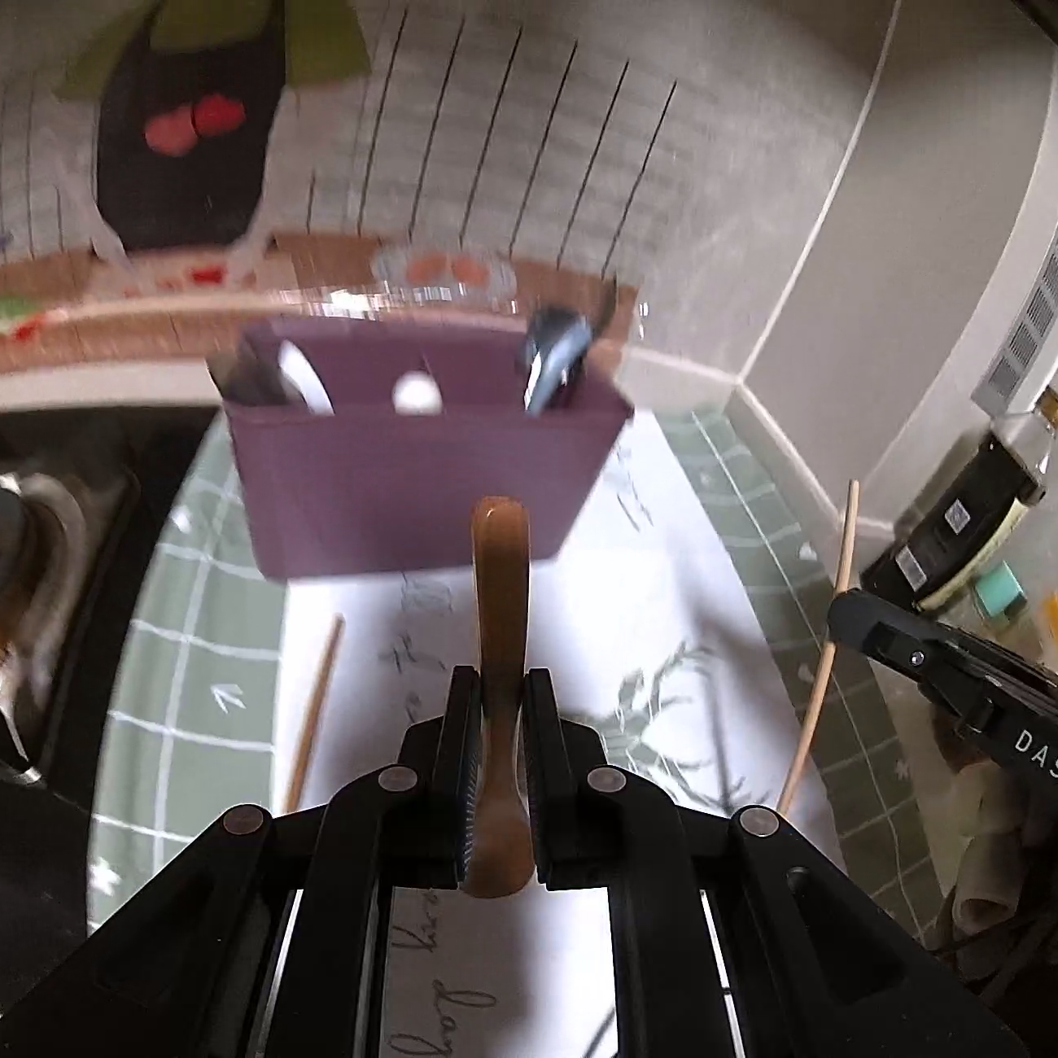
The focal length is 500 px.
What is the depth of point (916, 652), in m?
0.121
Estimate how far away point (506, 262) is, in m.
0.356
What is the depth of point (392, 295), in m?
0.365
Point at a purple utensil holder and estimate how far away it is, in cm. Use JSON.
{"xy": [362, 487], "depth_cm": 21.5}
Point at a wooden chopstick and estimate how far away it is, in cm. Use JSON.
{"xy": [850, 509], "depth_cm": 17.1}
